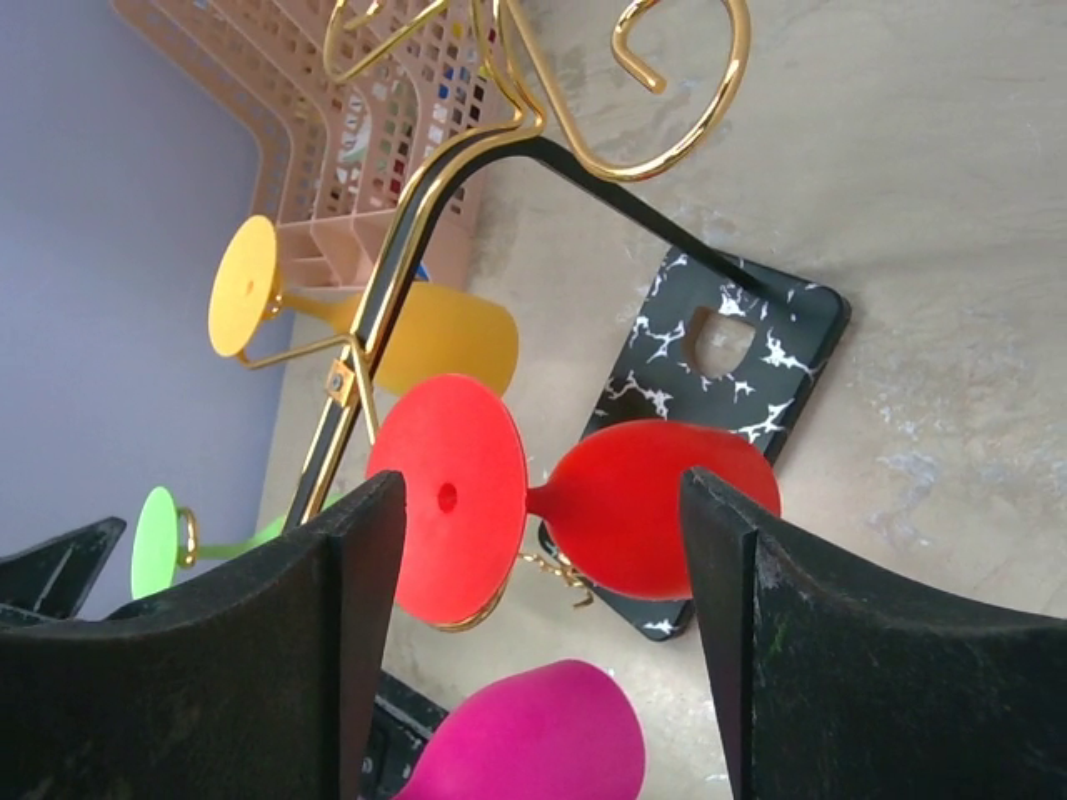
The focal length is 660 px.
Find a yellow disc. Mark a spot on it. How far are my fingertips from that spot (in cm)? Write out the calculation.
Where the fingertips would meet: at (539, 478), depth ≈ 15.0 cm
Yellow disc: at (245, 282), depth ≈ 34.2 cm
Forward = object depth - fingertip depth = 34.2 - 15.0 = 19.2 cm
Right of the fingertips ≈ -15.6 cm
Down from the fingertips ≈ -8.2 cm
Distance = √(forward² + right² + down²) = √(19.2² + (-15.6)² + (-8.2)²) = 26.1 cm
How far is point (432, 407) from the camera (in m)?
0.208
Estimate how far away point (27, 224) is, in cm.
68.9
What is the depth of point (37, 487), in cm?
71.9
